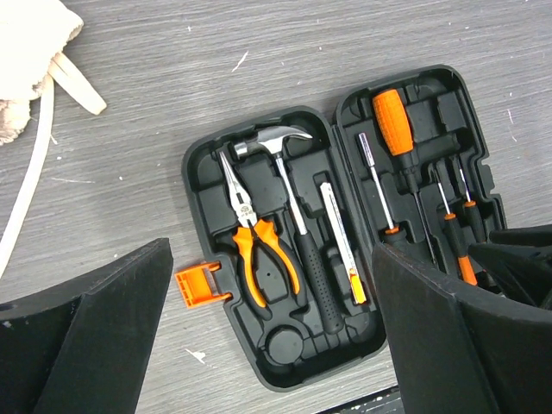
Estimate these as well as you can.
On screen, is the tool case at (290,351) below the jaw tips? yes
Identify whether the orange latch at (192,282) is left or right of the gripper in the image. left
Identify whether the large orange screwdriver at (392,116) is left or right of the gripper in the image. right
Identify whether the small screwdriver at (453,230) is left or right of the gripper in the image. right
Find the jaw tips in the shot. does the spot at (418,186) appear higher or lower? higher
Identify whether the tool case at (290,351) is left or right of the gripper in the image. right
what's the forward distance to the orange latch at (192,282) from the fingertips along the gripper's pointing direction 69 mm
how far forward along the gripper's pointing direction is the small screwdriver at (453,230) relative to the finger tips 121 mm
